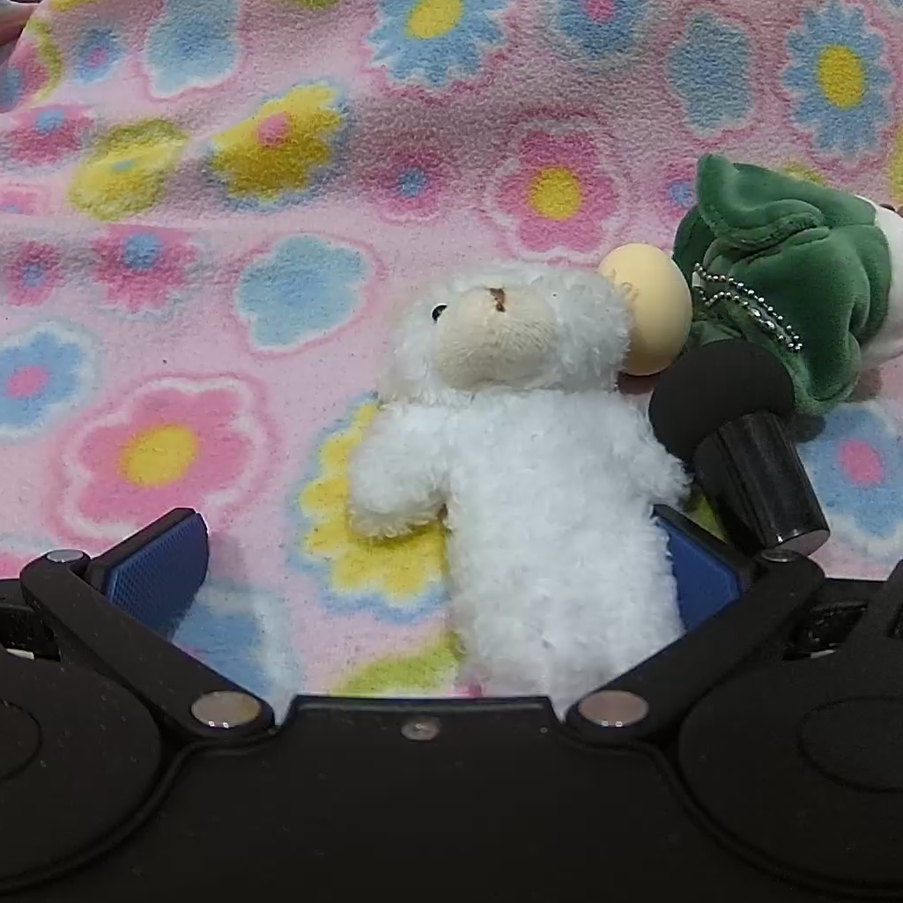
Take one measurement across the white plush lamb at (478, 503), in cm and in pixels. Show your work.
Physical size ≈ 6.7 cm
Edge pixels: (380, 538), (658, 441)
Size in the image = √((658 - 380)² + (538 - 441)²) = 294 px
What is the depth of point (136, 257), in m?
0.22
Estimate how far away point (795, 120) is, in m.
0.25
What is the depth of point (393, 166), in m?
0.26
